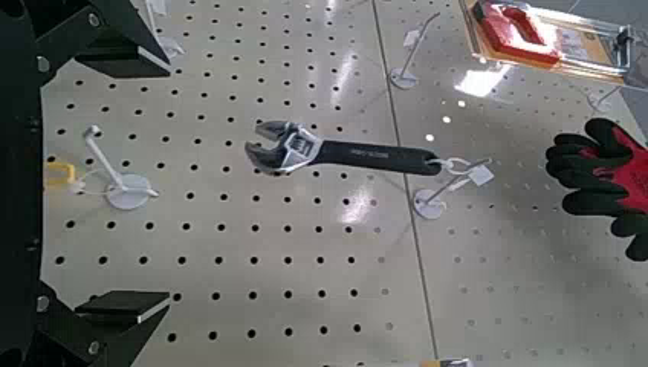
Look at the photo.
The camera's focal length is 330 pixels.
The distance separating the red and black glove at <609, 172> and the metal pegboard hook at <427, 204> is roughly 17.3 centimetres.
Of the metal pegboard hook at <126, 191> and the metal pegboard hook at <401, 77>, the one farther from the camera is the metal pegboard hook at <401, 77>.
